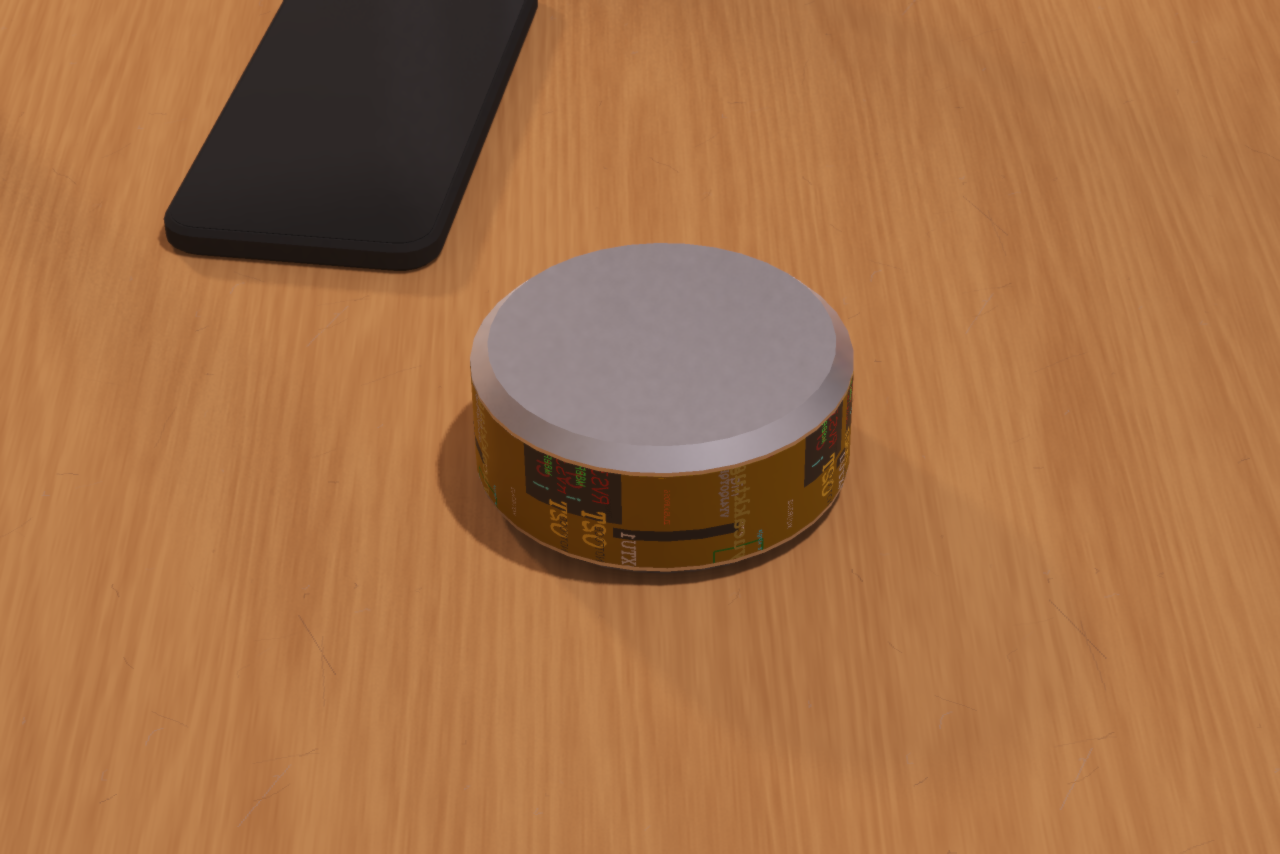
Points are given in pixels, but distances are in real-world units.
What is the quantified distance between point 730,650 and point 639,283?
94 mm

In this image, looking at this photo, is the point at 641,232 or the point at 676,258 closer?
the point at 676,258

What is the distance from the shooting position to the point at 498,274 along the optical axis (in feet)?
2.178

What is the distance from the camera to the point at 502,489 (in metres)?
0.576

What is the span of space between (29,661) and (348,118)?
0.212 meters

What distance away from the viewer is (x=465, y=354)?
0.637m

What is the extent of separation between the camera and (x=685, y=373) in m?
0.570

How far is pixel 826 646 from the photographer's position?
55.2cm

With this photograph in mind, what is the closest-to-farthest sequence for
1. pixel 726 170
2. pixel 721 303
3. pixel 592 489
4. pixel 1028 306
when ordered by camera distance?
pixel 592 489
pixel 721 303
pixel 1028 306
pixel 726 170

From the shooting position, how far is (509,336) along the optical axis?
0.582 meters

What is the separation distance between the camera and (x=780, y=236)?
676 millimetres

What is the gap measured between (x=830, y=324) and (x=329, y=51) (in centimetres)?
21.8

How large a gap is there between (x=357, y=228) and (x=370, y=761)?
18.3cm

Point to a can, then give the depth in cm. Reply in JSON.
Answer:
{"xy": [662, 407], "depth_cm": 56.0}

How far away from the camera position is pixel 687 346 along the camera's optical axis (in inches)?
22.76

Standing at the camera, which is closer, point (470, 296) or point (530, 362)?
point (530, 362)

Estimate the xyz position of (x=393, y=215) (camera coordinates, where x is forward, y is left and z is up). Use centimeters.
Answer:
(67.1, 6.3, 5.4)

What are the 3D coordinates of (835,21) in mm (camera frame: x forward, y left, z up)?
(766, -57, 118)
